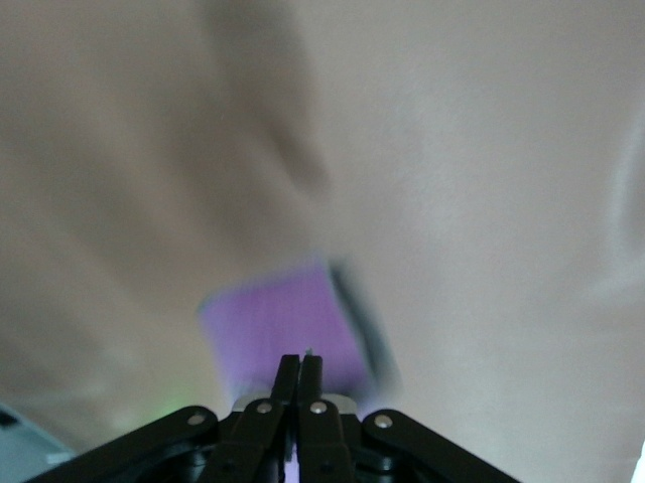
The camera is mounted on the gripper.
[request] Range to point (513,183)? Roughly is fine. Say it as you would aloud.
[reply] Forty-two centimetres
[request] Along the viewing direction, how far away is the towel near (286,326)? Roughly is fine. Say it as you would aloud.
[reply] Twenty-four centimetres
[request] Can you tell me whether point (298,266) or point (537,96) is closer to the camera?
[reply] Point (537,96)
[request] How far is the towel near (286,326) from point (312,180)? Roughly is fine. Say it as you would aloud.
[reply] Twenty-three centimetres
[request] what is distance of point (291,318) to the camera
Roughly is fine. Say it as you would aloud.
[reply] Twenty-four centimetres
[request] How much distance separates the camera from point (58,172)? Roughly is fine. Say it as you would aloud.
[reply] Forty-four centimetres
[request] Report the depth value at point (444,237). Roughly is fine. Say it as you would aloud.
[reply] Forty-seven centimetres
